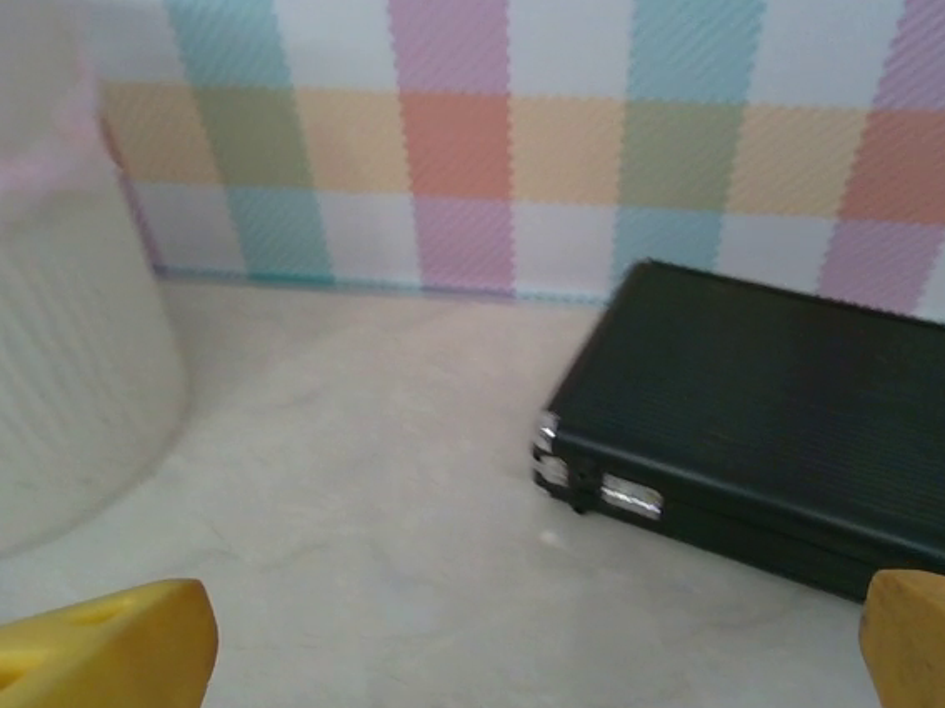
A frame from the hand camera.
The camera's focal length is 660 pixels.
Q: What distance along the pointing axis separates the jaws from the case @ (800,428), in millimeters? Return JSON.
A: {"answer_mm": 245}
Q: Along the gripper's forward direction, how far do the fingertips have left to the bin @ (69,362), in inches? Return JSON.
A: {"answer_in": 9.5}
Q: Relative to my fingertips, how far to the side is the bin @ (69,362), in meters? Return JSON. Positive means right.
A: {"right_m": -0.245}
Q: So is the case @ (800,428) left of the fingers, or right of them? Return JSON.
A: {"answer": "right"}
